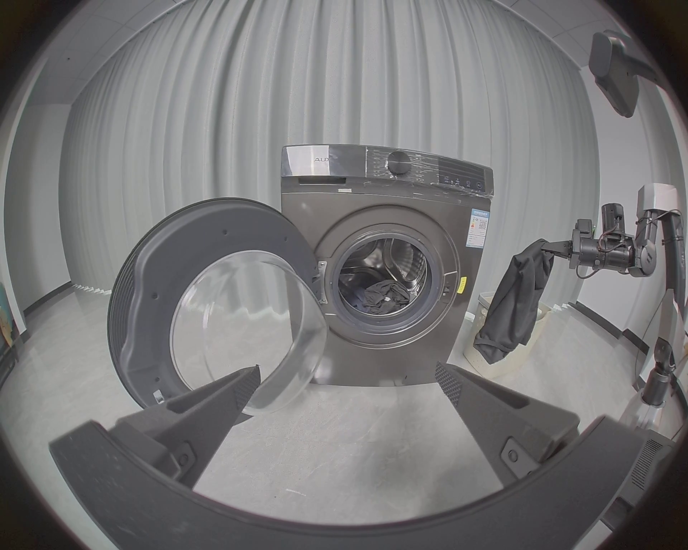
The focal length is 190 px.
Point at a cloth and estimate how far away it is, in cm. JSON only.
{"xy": [376, 302], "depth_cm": 70.1}
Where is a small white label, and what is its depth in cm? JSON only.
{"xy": [478, 216], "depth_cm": 44.8}
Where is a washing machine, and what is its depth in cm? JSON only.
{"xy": [381, 232], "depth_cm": 48.2}
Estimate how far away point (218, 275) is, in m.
0.242
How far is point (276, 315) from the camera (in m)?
0.380
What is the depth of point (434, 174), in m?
0.412
